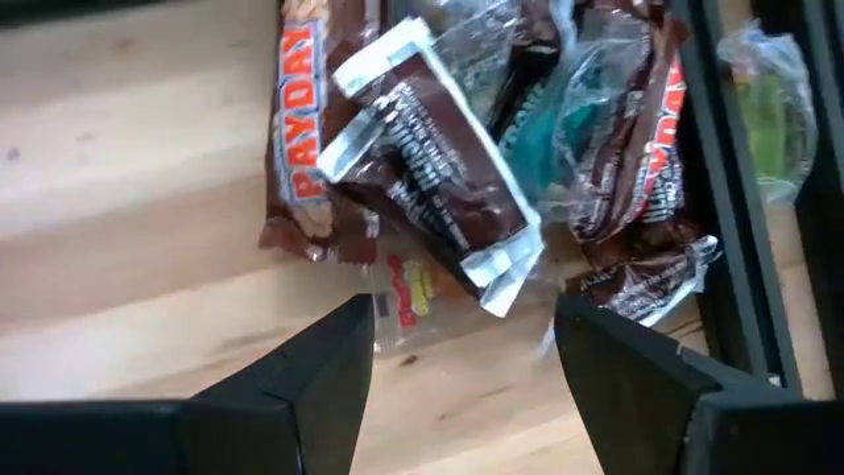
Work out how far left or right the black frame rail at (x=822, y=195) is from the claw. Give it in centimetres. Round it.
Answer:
Right by 15 cm
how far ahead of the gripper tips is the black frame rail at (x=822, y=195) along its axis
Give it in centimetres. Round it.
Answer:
8 cm
